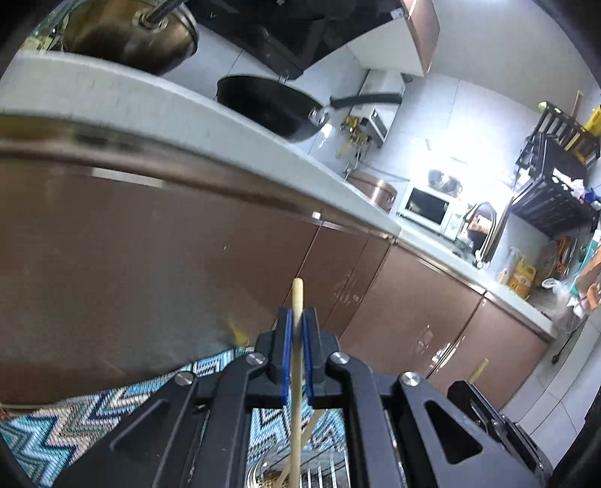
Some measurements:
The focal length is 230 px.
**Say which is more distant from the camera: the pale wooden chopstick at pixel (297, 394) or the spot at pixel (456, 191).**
spot at pixel (456, 191)

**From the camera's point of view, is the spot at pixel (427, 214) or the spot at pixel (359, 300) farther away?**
spot at pixel (427, 214)

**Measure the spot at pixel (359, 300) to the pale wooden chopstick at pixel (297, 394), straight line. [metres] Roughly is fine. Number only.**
0.86

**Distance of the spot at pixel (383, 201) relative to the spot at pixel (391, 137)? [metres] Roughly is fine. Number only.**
0.57

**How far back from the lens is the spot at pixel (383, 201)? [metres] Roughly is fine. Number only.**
1.23

